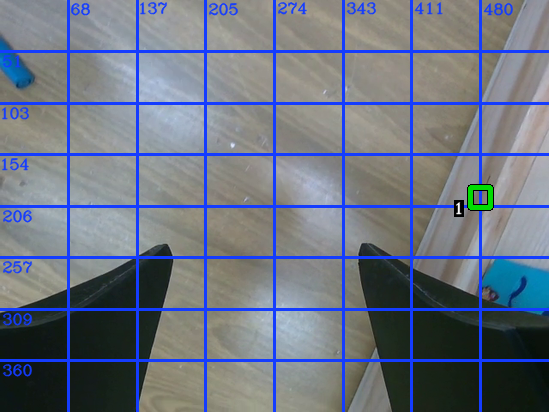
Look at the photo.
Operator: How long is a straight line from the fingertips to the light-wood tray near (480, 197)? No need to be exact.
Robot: 14 cm.
